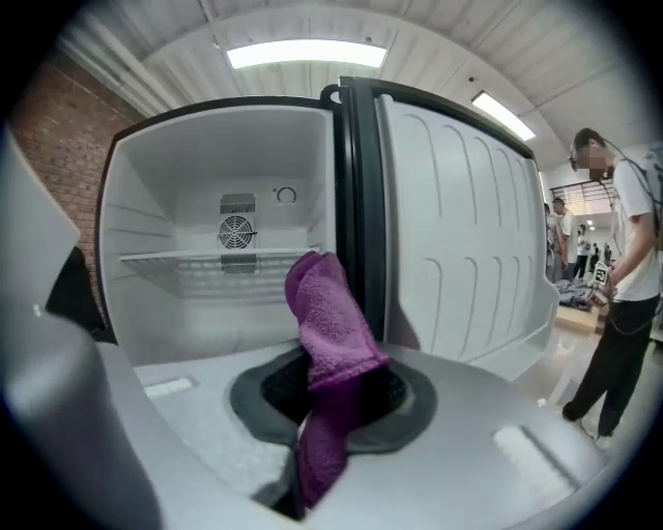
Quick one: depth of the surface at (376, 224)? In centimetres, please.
11.1
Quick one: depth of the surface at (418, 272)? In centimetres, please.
11.8
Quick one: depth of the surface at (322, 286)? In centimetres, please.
9.6
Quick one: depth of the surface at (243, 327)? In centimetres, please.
33.7
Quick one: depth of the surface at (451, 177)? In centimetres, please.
13.0
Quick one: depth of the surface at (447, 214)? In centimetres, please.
13.2
